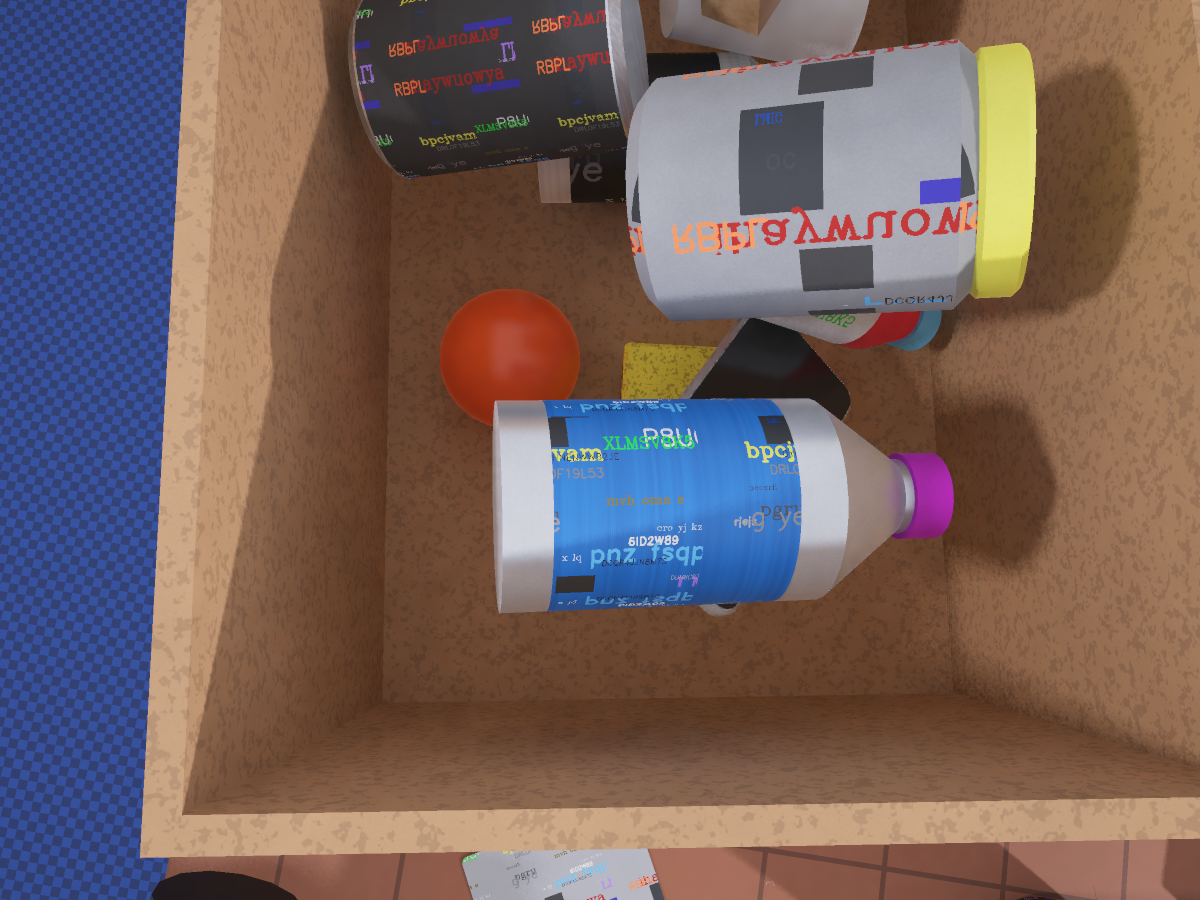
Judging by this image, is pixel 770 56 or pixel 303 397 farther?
pixel 770 56

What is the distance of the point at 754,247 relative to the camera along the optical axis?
0.935 feet

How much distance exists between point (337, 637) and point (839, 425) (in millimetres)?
216

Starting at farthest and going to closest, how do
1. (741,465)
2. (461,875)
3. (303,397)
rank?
(461,875)
(303,397)
(741,465)

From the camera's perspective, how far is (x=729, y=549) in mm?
275

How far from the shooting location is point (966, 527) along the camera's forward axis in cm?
42.7

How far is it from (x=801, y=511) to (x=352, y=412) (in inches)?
8.29

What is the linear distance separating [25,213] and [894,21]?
1.413m

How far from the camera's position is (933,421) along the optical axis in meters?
0.465

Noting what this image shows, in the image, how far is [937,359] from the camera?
0.460 metres

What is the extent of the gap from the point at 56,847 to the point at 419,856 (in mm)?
1149

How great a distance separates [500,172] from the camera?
483mm

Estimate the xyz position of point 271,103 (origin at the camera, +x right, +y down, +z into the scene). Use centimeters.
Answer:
(-10.9, -11.5, 30.1)

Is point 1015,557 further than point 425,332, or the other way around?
point 425,332

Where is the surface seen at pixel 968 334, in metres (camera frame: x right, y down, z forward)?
(0.171, -0.054, 0.421)

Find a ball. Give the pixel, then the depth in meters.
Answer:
(508,352), 0.401 meters

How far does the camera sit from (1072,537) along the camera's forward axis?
33.2cm

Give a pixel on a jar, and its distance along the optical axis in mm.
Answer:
[835,183], 270 mm

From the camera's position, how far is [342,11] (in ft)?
1.279
